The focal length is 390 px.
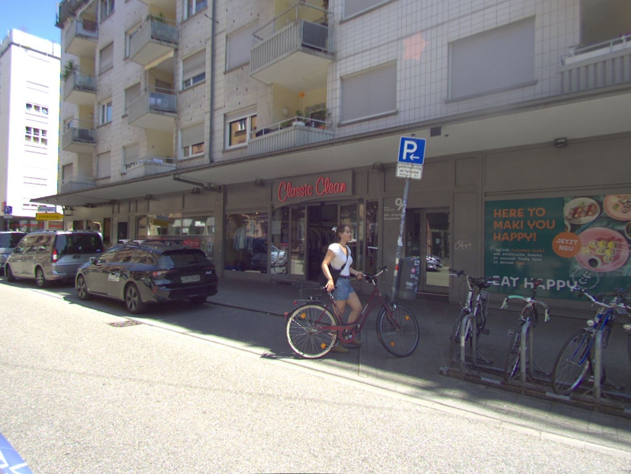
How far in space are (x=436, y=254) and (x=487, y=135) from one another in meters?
3.11

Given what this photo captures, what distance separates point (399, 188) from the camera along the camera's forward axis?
10037 millimetres

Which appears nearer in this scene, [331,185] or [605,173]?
[605,173]

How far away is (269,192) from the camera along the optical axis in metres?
13.0

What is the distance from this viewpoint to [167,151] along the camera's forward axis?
17931 mm

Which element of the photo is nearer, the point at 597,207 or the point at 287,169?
the point at 597,207

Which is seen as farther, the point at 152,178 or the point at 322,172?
the point at 152,178

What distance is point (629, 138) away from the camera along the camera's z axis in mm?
7280

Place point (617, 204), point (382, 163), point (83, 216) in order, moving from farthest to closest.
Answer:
point (83, 216)
point (382, 163)
point (617, 204)

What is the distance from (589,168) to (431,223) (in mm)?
3402

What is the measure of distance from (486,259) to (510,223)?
87 cm

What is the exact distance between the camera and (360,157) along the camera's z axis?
991 centimetres

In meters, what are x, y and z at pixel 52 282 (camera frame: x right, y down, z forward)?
(-8.12, 1.37, 11.78)

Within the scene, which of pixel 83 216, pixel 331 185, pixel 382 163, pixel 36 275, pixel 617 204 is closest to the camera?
pixel 617 204

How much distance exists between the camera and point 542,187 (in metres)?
8.11

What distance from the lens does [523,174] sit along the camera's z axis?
8297mm

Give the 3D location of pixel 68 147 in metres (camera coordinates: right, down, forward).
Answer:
(-13.40, -4.71, 20.74)

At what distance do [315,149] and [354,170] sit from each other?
1818 millimetres

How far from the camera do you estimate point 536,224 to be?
816 cm

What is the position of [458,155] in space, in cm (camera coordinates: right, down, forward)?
(325, -180, 913)

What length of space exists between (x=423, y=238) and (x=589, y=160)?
3728mm

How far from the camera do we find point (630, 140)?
23.9ft

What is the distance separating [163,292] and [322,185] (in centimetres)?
555
